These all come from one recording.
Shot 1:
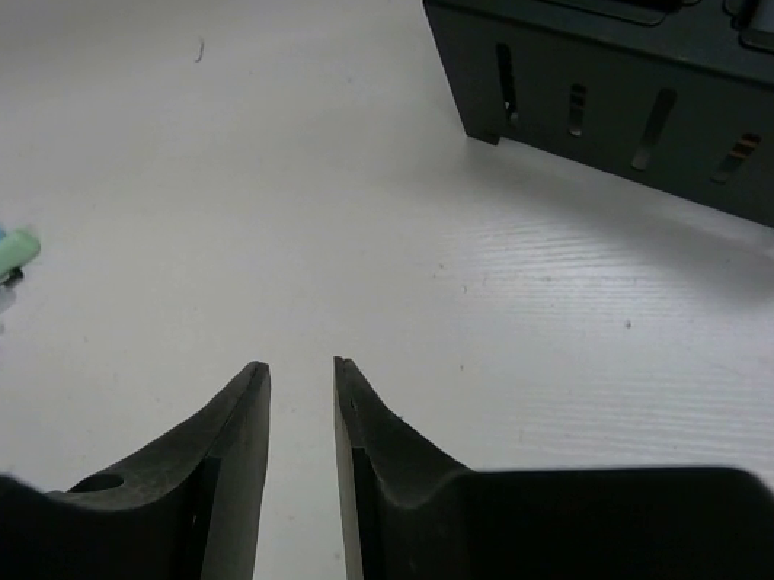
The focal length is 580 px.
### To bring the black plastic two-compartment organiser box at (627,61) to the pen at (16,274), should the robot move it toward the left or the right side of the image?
Left.

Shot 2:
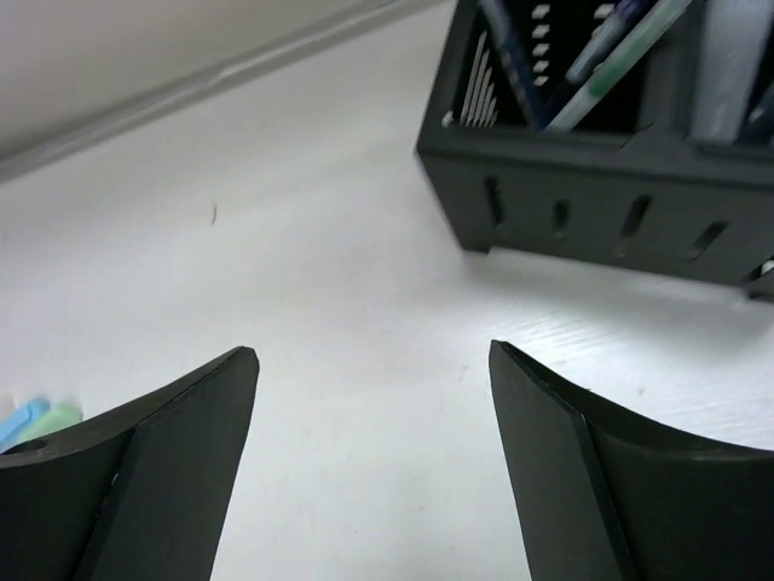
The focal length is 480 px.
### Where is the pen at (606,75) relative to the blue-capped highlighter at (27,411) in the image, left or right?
Right.

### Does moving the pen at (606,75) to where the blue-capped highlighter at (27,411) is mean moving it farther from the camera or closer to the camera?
Farther.

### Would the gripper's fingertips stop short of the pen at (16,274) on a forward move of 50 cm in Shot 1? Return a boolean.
False

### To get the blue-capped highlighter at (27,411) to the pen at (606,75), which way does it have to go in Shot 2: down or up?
Up.

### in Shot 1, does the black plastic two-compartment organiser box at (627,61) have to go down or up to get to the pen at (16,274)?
Down.

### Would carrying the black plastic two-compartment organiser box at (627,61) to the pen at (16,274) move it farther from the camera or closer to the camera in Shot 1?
Farther.

